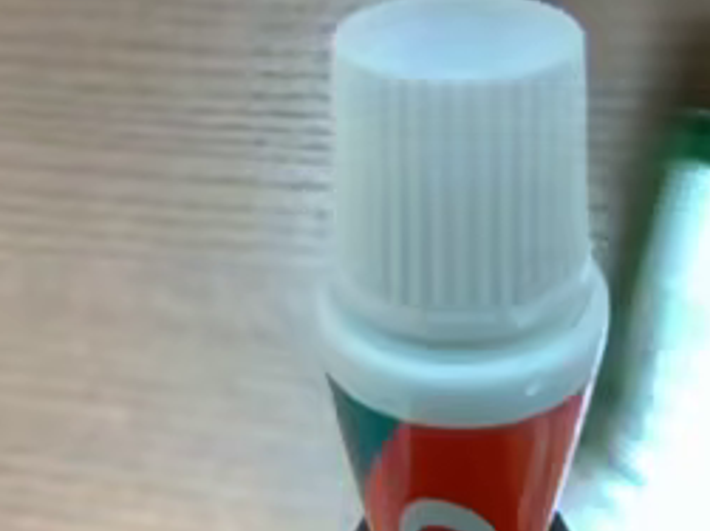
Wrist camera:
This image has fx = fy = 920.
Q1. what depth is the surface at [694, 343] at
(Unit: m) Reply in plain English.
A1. The surface at [694, 343] lies at roughly 0.152 m from the camera.

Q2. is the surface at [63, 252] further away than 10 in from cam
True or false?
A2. false

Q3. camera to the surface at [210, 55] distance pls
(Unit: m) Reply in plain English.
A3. The camera is separated from the surface at [210, 55] by 0.170 m.

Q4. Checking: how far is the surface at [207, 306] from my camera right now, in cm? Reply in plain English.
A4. The distance between the lens and the surface at [207, 306] is 19.8 cm.

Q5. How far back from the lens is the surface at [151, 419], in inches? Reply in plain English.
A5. The estimated depth of the surface at [151, 419] from the camera is 8.5 in.

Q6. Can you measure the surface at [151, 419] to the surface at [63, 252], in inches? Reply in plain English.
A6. The estimated distance from the surface at [63, 252] to the surface at [151, 419] is 1.8 in.

